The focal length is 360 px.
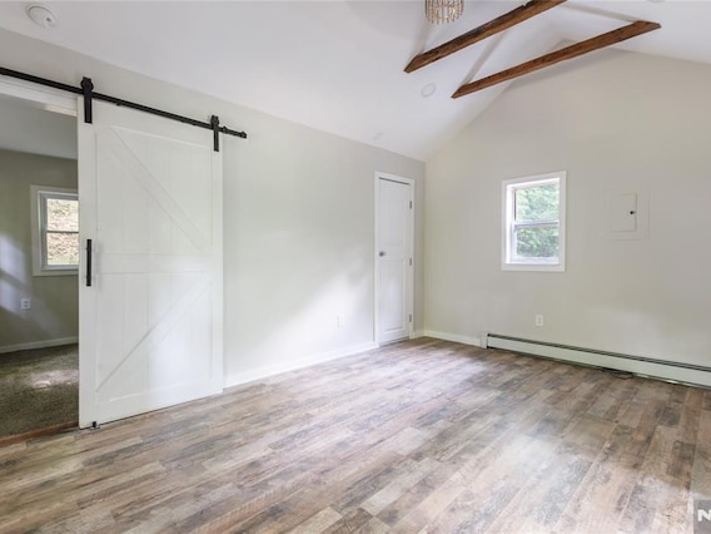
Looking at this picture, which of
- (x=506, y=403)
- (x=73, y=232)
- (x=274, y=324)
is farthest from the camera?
(x=73, y=232)

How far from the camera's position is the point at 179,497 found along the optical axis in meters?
1.80

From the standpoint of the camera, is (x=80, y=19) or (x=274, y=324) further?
(x=274, y=324)

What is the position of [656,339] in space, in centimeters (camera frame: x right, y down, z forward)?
(293, 70, 334)

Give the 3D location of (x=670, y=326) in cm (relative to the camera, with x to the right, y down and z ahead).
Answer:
(300, 56, 327)

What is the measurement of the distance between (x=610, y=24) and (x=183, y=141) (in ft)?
12.2

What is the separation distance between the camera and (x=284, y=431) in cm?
245

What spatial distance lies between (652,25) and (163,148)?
392cm

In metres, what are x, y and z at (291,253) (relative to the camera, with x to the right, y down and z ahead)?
(-0.65, -0.14, 3.69)

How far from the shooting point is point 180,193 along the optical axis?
2921 millimetres

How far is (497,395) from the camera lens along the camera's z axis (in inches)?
117

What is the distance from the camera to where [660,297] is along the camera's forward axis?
332 cm

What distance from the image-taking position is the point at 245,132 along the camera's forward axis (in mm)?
3322

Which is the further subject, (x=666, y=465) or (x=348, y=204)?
(x=348, y=204)

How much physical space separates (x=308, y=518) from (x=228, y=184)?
102 inches

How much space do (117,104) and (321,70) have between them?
1.60 metres

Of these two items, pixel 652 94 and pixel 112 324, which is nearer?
pixel 112 324

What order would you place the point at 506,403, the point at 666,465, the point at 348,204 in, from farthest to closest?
1. the point at 348,204
2. the point at 506,403
3. the point at 666,465

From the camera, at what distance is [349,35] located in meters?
2.95

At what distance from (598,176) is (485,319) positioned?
2071 mm

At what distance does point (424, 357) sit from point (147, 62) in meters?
3.73

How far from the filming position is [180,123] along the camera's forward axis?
2.92 m

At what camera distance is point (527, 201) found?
169 inches
